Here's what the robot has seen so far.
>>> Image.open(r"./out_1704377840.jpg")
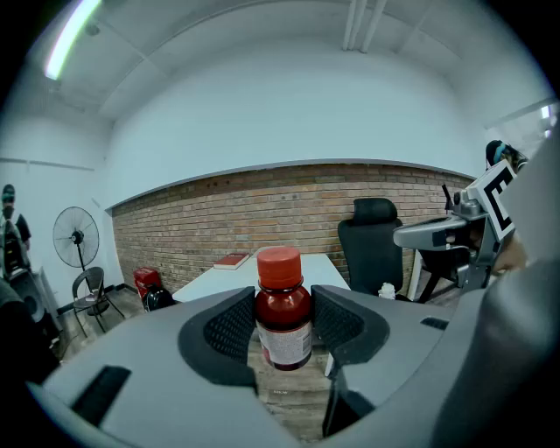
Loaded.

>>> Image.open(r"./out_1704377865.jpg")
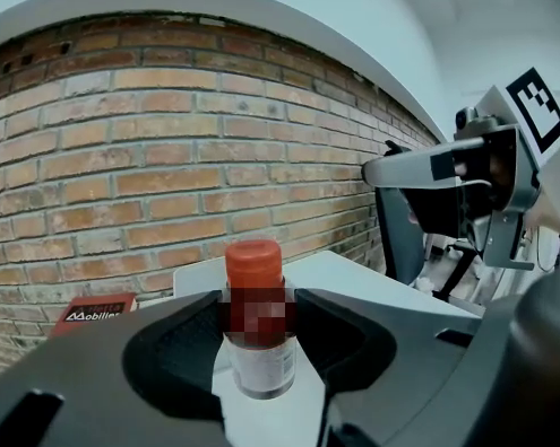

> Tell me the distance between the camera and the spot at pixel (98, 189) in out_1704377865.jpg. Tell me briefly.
Roughly 21.9 cm.
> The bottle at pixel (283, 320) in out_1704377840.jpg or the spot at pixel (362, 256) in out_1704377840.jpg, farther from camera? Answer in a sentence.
The spot at pixel (362, 256) in out_1704377840.jpg lies farther out.
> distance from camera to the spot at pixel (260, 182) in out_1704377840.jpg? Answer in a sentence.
The depth is 96.9 cm.
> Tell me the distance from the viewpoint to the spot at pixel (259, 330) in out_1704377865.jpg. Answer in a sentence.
It's about 8.0 cm away.
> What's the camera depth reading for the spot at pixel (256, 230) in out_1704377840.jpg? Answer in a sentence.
That's 100.0 cm.
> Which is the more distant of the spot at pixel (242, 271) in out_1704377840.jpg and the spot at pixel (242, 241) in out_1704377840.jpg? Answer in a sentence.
The spot at pixel (242, 241) in out_1704377840.jpg is further.
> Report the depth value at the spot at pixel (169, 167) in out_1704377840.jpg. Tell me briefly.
Depth: 89.0 cm.
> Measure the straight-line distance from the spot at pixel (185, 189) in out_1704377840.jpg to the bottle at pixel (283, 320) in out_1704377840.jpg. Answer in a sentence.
I get 135.6 cm.
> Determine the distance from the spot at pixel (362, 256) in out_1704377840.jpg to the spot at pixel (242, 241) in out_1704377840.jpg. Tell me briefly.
Around 86.0 cm.
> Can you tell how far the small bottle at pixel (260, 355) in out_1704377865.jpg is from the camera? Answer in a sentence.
It's about 8.3 cm away.
